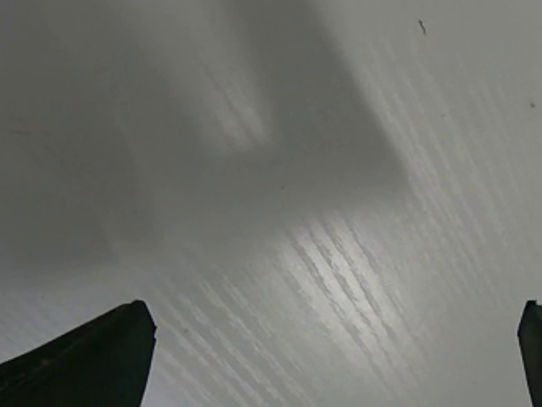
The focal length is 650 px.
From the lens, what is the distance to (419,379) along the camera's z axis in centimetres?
20.3

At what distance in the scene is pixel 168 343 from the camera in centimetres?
18.1

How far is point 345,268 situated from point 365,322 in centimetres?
2.0

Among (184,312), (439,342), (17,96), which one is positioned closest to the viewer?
(17,96)

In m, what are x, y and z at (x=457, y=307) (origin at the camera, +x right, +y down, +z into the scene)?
(0.059, 0.033, 0.198)

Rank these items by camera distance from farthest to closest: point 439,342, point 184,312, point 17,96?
point 439,342 > point 184,312 > point 17,96

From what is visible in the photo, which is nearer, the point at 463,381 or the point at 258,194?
the point at 258,194

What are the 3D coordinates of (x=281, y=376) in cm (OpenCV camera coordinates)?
(0.3, 5.2, 19.2)

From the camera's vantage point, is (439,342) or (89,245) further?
(439,342)

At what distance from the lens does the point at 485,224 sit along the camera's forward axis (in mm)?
191

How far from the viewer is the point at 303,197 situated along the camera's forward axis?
17.7 cm

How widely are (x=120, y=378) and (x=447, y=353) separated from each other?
0.111m

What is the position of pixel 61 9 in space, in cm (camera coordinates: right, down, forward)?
(-4.6, -4.3, 15.2)

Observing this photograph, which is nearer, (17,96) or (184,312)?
(17,96)

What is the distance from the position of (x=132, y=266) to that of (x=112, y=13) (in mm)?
62

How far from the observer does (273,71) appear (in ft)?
0.541

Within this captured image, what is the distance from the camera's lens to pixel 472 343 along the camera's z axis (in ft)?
0.668

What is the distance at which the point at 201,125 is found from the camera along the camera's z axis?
0.543 ft

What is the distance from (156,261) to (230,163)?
3.2cm

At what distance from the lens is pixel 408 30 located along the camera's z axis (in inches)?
6.62

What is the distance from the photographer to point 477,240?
0.630 feet

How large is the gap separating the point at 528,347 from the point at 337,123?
0.247 ft
